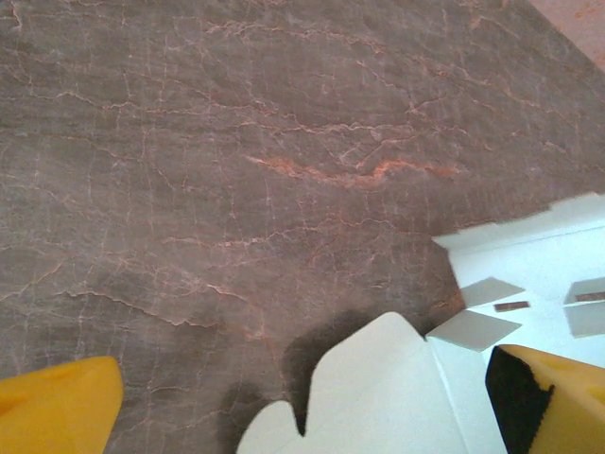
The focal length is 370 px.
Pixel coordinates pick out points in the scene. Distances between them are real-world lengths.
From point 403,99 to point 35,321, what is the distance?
274mm

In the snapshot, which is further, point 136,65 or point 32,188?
point 136,65

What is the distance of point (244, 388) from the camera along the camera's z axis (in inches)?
7.92

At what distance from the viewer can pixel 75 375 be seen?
3.04 inches

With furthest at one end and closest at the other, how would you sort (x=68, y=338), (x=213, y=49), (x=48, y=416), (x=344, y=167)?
(x=344, y=167), (x=213, y=49), (x=68, y=338), (x=48, y=416)

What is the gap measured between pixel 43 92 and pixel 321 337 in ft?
0.650

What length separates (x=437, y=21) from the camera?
0.322 metres

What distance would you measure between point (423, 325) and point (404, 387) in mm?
44

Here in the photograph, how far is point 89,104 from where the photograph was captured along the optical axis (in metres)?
0.189

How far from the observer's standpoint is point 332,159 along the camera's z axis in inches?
9.83

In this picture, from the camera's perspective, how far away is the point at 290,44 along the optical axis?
0.250 m

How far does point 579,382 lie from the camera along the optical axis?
6.3 centimetres

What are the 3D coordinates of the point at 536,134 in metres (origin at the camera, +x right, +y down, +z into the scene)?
(0.234, -0.091, 0.361)

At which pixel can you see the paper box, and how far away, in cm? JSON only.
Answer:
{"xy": [378, 397], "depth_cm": 23.3}

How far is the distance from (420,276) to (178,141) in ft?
0.610

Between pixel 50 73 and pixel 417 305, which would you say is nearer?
pixel 50 73

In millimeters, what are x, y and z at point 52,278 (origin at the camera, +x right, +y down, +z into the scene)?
(-114, 23, 171)

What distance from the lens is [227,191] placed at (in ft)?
0.704
